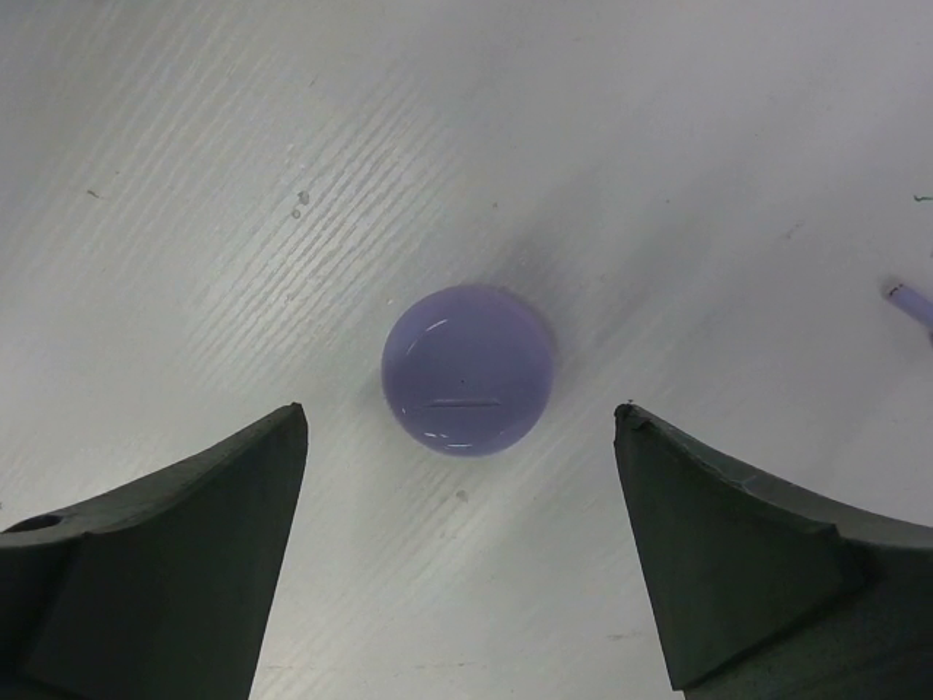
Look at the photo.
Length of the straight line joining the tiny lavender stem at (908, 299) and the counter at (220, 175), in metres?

0.201

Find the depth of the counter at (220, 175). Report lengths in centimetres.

16.9

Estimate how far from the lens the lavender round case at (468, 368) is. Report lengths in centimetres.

15.8

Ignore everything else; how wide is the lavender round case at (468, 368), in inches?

1.9

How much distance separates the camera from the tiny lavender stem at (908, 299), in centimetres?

15.6

